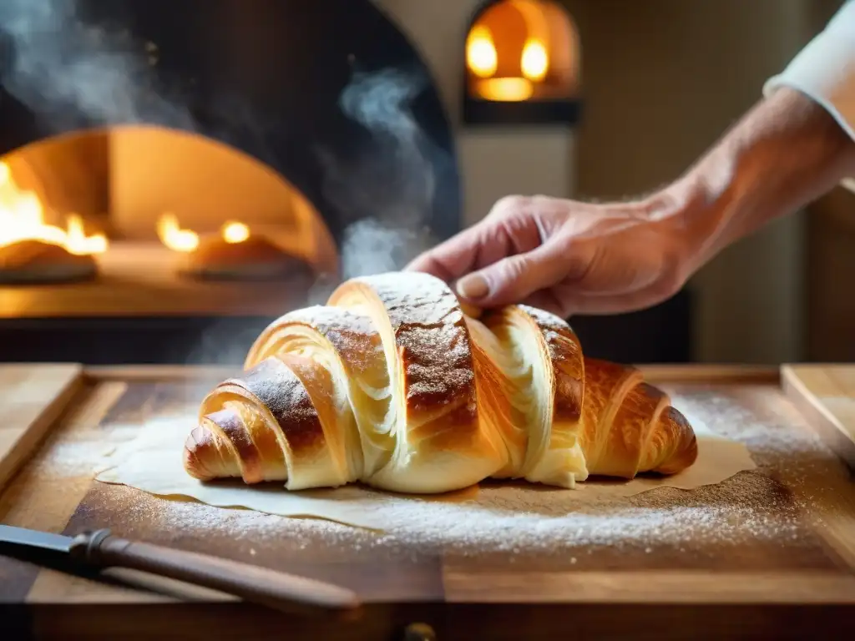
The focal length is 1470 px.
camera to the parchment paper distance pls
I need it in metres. Roughly 0.742 metres
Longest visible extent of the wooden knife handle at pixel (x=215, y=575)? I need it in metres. Roughly 0.128 metres
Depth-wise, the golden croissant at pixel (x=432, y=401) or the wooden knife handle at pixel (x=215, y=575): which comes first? The wooden knife handle
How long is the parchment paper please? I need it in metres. Roughly 0.341 metres
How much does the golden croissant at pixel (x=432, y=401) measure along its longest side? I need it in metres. Roughly 0.246 metres
